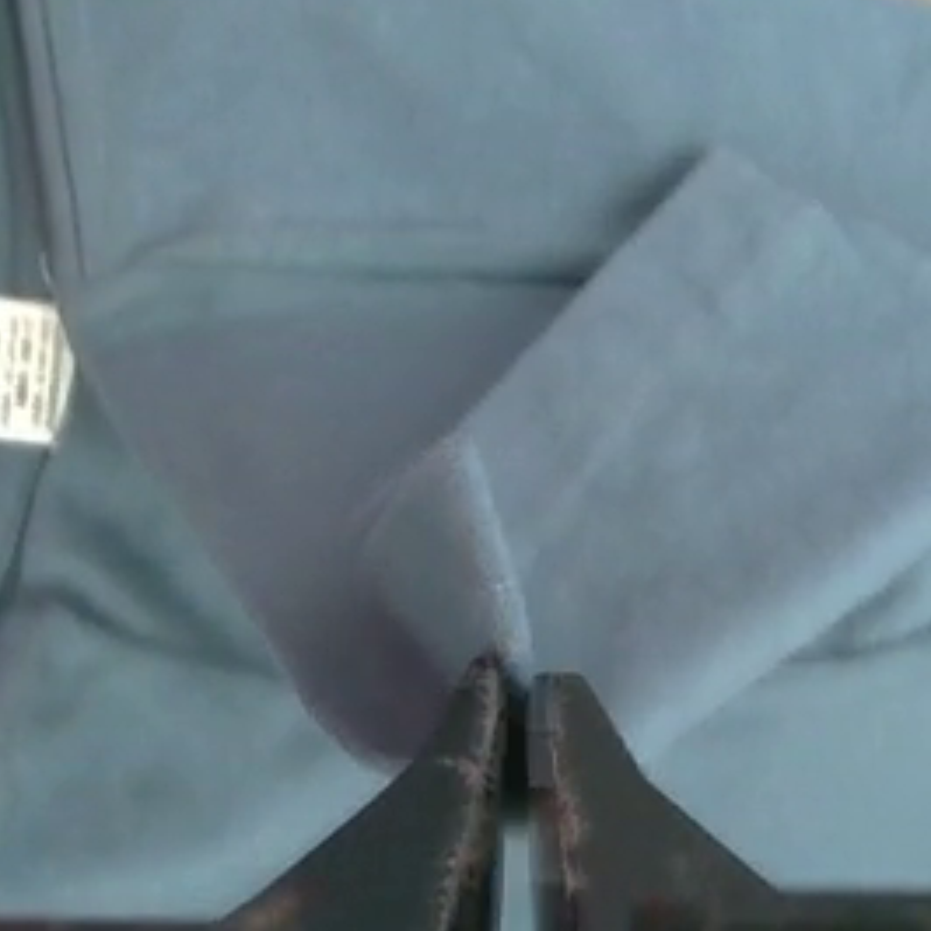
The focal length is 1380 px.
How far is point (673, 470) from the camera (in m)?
0.271
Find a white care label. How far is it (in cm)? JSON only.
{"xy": [5, 355], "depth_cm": 25.4}
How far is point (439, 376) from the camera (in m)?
0.284
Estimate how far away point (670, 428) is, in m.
0.276
